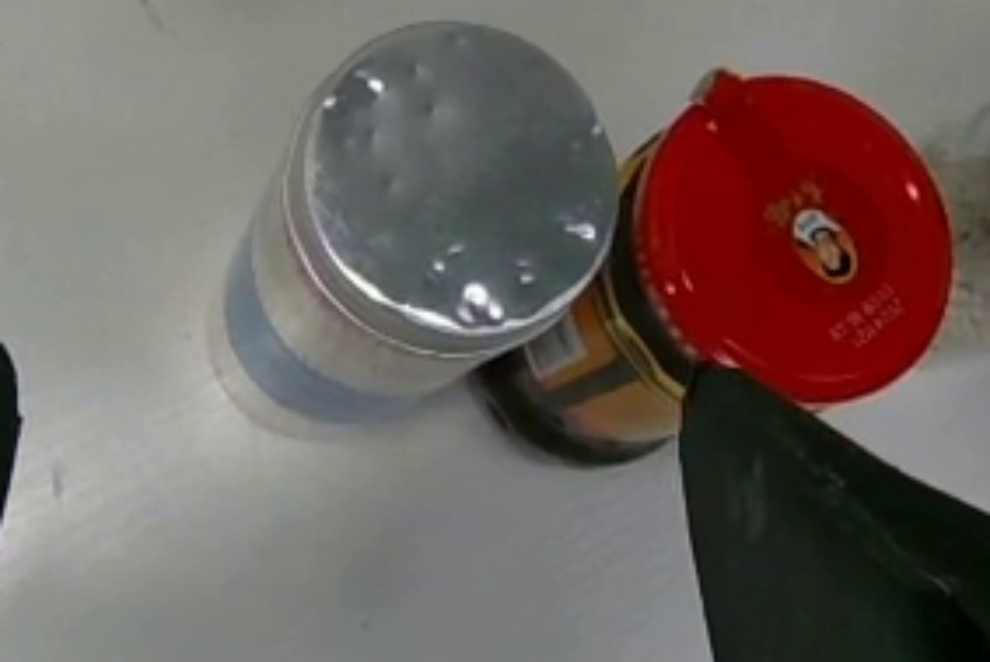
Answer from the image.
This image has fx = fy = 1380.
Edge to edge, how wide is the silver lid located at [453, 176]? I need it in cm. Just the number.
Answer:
5.6
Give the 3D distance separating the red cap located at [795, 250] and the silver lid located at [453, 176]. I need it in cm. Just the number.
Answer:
7.3
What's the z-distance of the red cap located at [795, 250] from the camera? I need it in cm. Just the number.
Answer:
26.3
